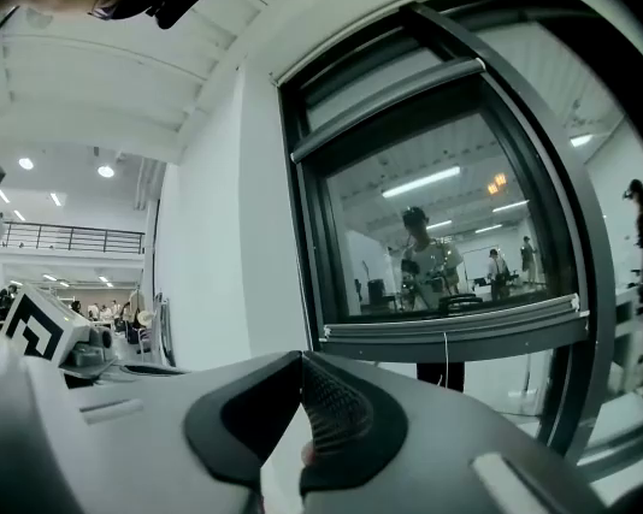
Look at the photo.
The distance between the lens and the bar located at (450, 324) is 40.5 centimetres.
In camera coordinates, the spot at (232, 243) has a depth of 50.7 centimetres.
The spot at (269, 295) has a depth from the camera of 51.4 centimetres.
